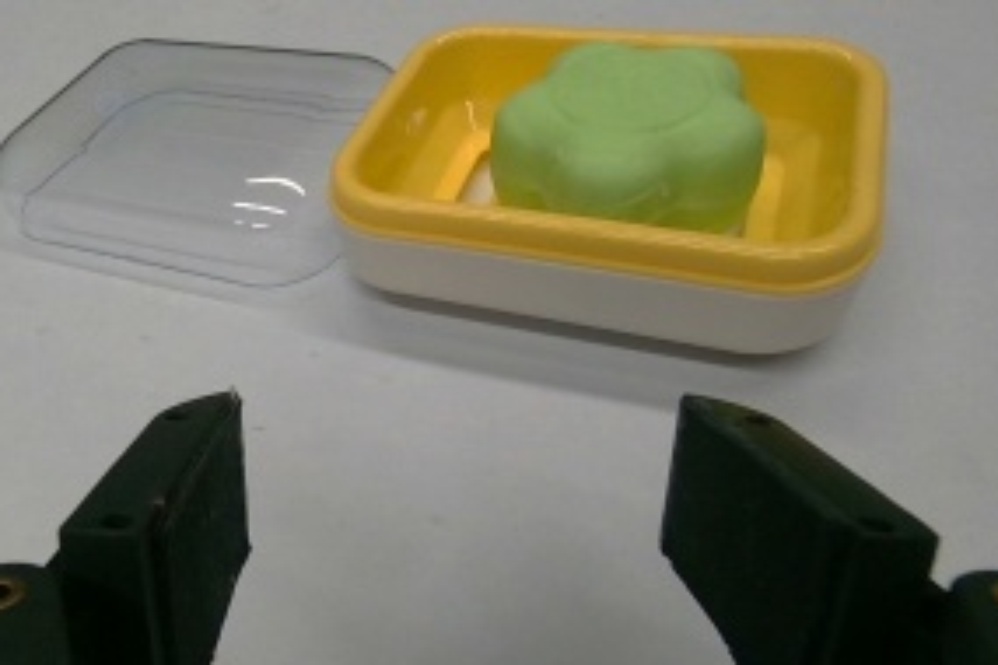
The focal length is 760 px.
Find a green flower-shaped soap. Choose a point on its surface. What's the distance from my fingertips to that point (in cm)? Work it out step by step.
Where the fingertips would meet: at (451, 464), depth ≈ 11.2 cm
Green flower-shaped soap: at (625, 141), depth ≈ 17.0 cm
Ahead = object depth - fingertip depth = 17.0 - 11.2 = 5.8 cm
Right of the fingertips ≈ 4.4 cm
Down from the fingertips ≈ -6.9 cm
Total distance = √(ahead² + right² + down²) = √(5.8² + 4.4² + (-6.9)²) = 10.0 cm
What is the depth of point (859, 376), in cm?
17.8
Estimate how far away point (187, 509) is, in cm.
7.7
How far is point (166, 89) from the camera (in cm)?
31.2
